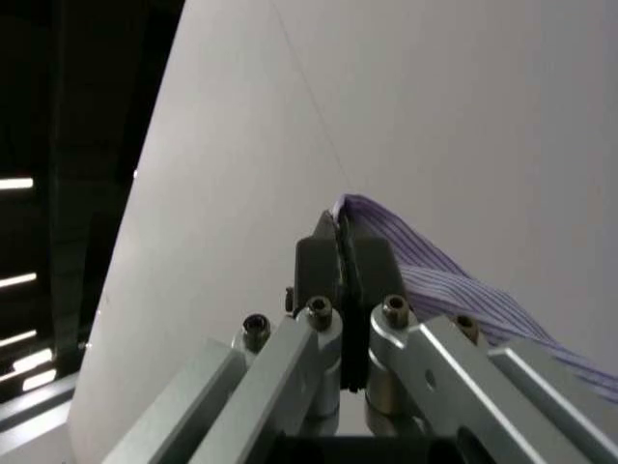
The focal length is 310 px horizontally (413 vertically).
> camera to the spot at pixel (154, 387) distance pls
about 167.8 centimeters
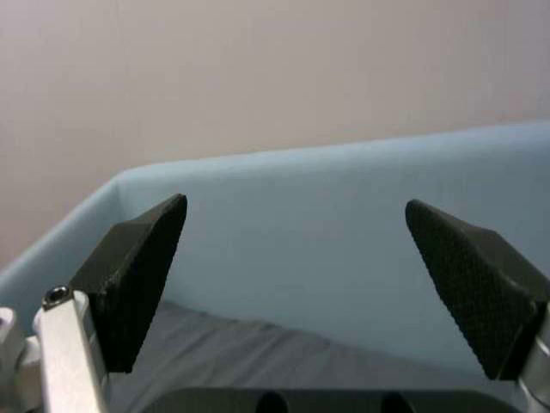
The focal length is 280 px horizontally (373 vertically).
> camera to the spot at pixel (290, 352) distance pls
about 63.8 centimeters
